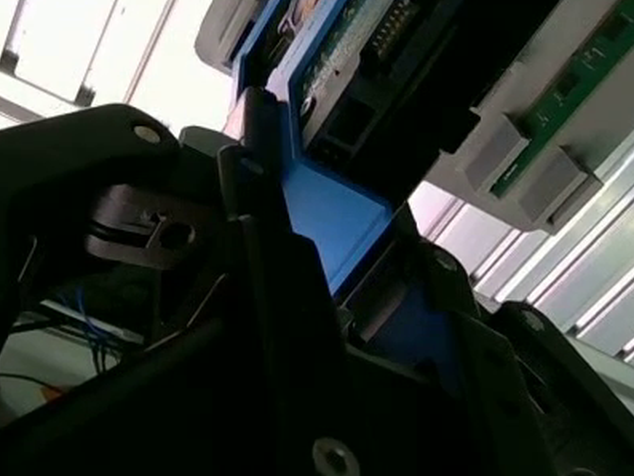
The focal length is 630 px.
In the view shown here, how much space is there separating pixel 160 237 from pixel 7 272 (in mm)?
42

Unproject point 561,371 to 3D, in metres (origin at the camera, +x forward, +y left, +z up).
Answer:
(0.117, -0.043, -0.024)

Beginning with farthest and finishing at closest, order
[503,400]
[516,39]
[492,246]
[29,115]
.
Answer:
[492,246] → [29,115] → [516,39] → [503,400]

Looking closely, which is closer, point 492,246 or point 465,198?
point 465,198

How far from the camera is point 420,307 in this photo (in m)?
0.115

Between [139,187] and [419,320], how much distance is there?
0.053 metres

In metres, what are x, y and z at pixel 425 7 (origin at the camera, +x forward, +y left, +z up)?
(0.114, -0.020, 0.042)

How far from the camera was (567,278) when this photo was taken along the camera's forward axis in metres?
0.380

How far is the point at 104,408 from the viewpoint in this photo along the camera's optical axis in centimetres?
6.7

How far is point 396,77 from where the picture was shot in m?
0.121

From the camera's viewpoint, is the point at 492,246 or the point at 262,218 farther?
the point at 492,246

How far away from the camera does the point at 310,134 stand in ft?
0.431

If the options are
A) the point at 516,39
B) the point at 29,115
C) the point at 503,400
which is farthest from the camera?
the point at 29,115

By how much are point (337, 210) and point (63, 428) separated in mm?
80

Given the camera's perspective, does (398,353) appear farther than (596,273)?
No

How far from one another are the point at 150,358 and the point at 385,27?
77 mm

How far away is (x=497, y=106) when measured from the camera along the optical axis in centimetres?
30.4

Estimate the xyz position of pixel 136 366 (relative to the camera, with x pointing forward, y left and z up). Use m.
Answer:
(0.075, 0.022, -0.015)

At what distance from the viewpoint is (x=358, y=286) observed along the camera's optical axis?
0.452ft

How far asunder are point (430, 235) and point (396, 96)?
243 mm

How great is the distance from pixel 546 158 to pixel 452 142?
21.6cm

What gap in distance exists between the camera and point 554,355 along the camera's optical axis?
0.119 meters

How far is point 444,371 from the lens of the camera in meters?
0.098
